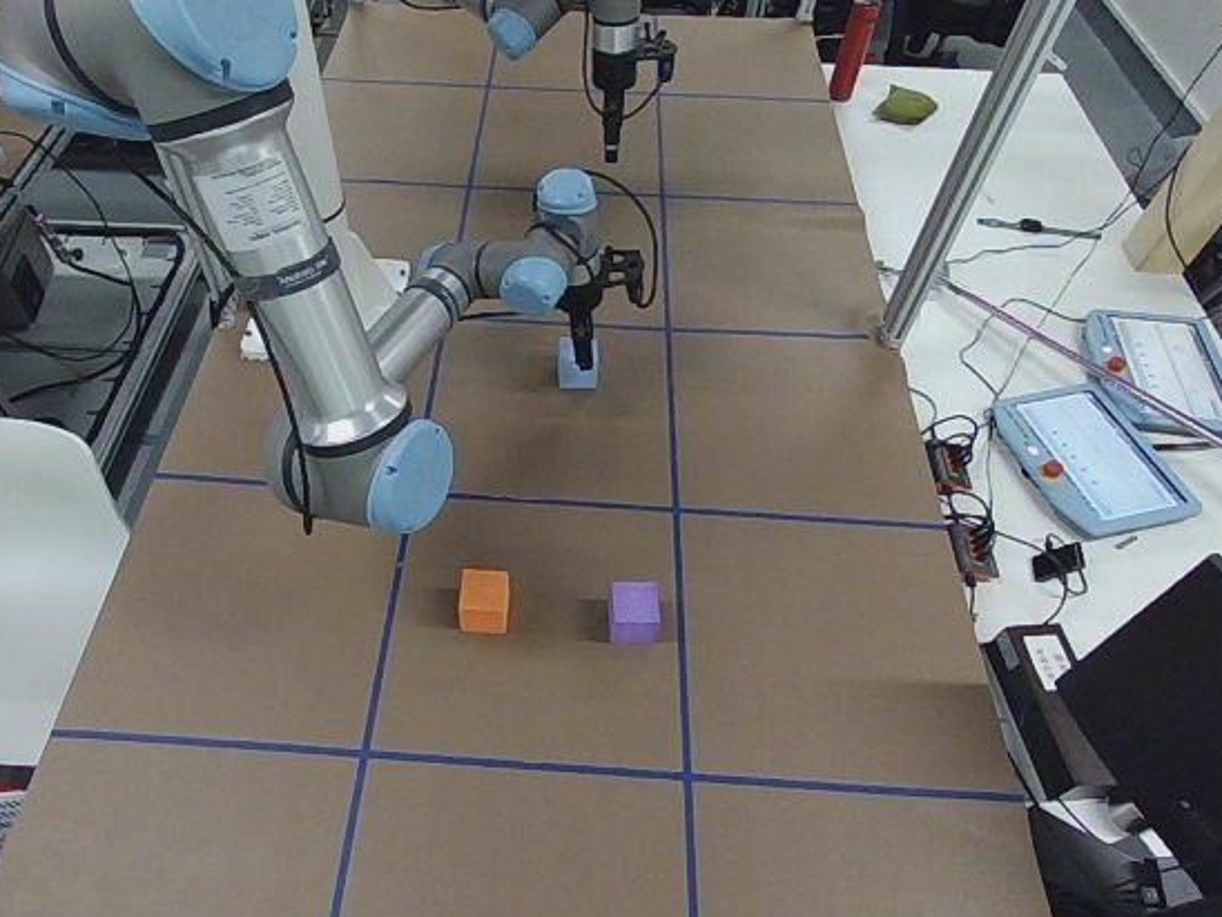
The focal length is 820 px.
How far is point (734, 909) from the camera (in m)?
0.920
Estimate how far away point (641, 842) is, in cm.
96.0
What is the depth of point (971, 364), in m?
1.554
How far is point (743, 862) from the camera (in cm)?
95.0
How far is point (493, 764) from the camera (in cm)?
101.0
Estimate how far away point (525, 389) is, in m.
1.377
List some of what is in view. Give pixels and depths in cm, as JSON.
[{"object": "long grabber stick", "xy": [971, 297], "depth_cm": 165.7}, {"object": "grey aluminium post", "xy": [982, 157], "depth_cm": 113.6}, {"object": "black laptop", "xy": [1153, 703], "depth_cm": 87.5}, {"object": "red cylinder bottle", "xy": [859, 34], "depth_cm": 197.0}, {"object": "green bean bag", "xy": [902, 103], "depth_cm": 203.8}]
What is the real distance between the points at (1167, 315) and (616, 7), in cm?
124.7
